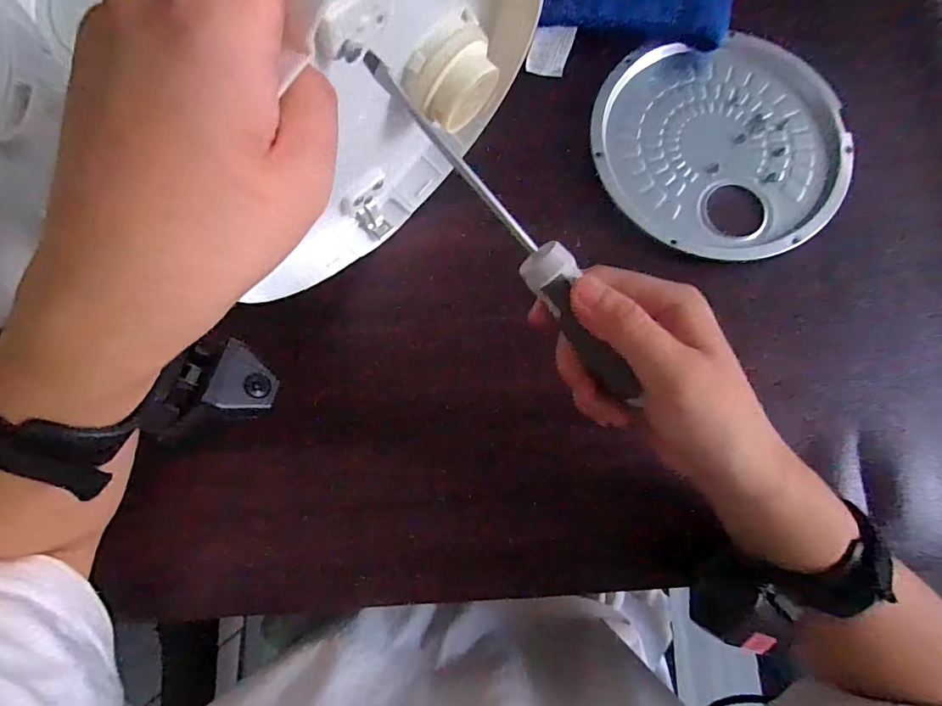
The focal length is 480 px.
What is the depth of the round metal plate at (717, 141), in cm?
35.0
